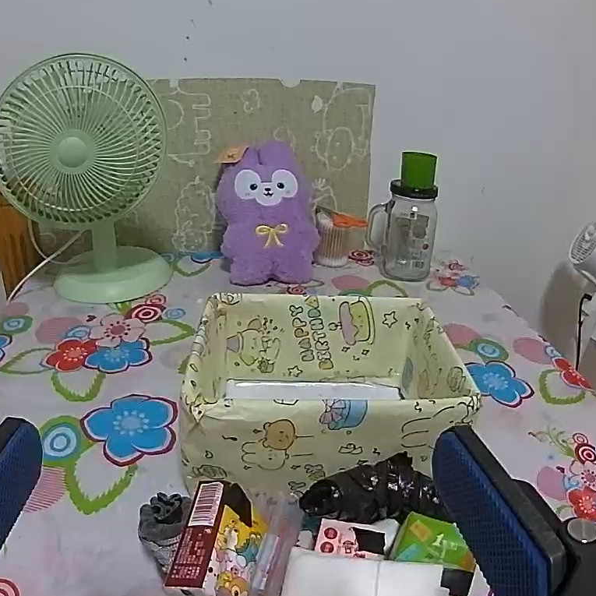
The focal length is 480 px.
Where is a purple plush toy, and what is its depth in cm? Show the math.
Pixel: (262, 193)
Edges: (225, 219), (311, 209)
Apparent size = √((311 - 225)² + (219 - 209)²) = 87 px
Actual size ≈ 12.4 cm
Distance = focal length · actual size / apparent size = 480 · 12.4 / 87 = 68.4 cm
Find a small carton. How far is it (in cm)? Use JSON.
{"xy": [211, 573], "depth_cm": 20.3}
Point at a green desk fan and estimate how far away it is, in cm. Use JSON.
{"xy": [76, 129], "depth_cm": 48.5}
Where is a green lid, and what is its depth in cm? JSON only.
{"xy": [418, 164], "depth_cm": 61.8}
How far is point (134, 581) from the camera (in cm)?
25.8
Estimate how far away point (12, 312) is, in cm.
59.0
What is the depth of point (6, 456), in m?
0.09
